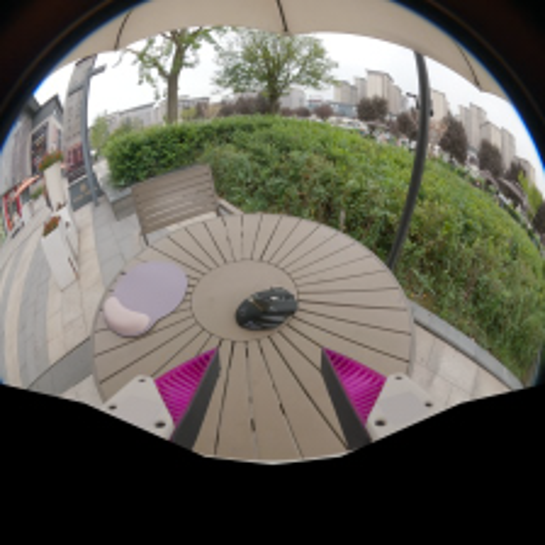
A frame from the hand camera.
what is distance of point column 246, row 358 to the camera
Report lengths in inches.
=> ~14.6 inches
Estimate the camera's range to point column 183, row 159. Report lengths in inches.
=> ~119.9 inches
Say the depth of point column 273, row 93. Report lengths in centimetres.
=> ~426.0 centimetres
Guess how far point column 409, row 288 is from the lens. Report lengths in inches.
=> ~59.1 inches
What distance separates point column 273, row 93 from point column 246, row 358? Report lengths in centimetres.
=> ~635.6 centimetres
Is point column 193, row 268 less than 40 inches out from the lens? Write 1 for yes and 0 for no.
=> 1
